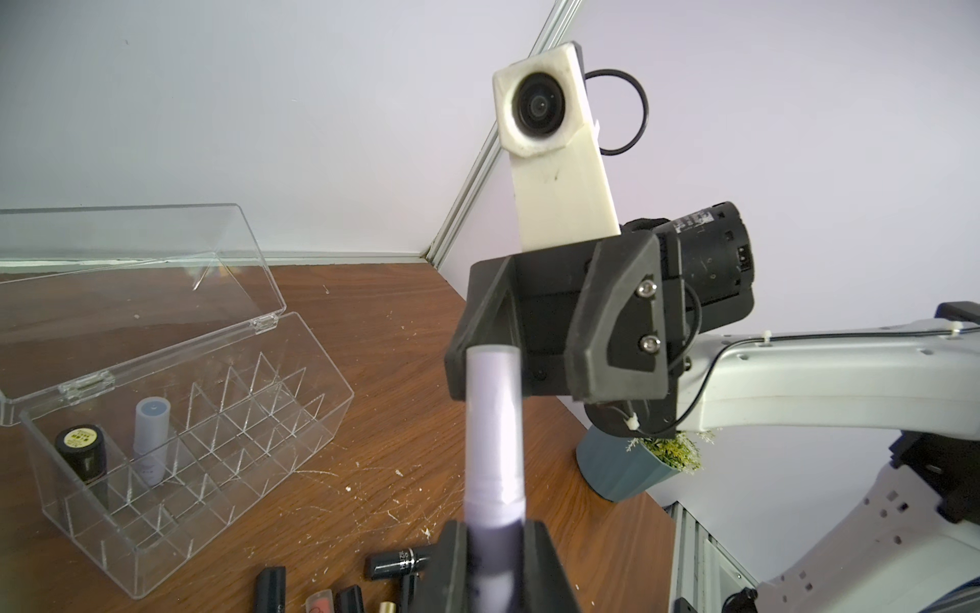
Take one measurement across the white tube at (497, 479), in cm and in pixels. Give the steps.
Real span ≈ 1.5 cm
Edge pixels: (465, 479), (523, 479)
Span in the image = 523 - 465 = 58 px
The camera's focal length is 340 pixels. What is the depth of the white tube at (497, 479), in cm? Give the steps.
Distance = focal length * real span / span in the image = 340 * 1.5 / 58 = 8.8 cm
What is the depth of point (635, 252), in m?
0.12
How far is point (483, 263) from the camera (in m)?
0.16
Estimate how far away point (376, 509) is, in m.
0.34
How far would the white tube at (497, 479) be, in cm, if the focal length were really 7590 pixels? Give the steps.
Distance = focal length * real span / span in the image = 7590 * 1.5 / 58 = 196.3 cm
